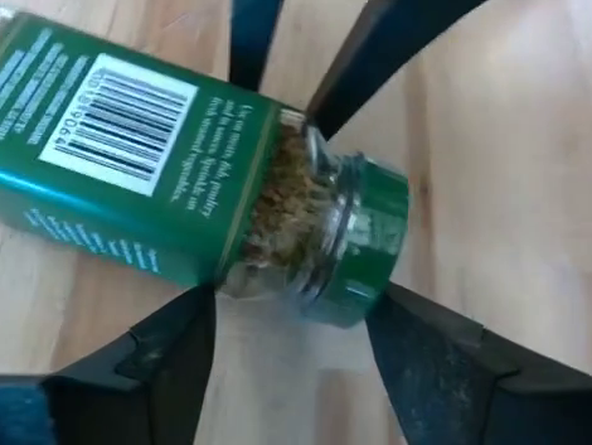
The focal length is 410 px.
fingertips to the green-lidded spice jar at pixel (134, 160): 5.3 centimeters.
